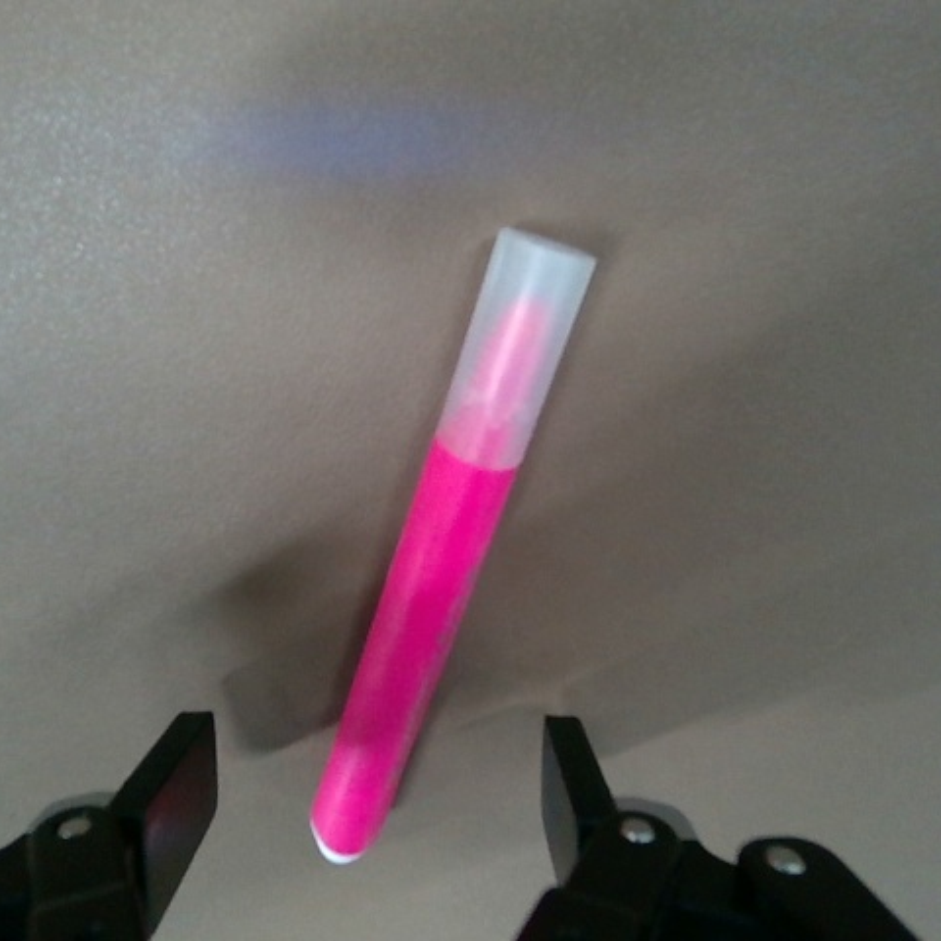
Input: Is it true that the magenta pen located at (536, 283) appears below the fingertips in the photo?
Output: no
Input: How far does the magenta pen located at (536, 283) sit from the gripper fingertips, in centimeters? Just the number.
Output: 10.3
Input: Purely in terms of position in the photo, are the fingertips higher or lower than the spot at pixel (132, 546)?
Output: lower
